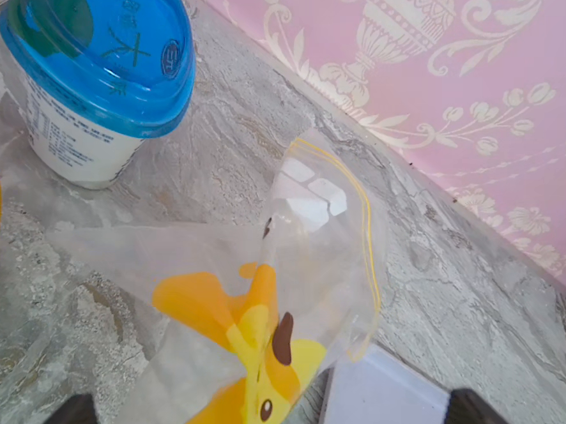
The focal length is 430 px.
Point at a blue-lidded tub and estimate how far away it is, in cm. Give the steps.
Position in the image: (97, 37)
Edges: (26, 92), (192, 46)
Apparent size = √((192 - 26)² + (92 - 46)²) = 172 px
Actual size ≈ 9.2 cm
Distance = focal length · actual size / apparent size = 430 · 9.2 / 172 = 23.0 cm
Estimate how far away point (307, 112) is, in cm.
44.8
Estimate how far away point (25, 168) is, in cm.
27.2
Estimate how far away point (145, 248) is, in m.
0.28
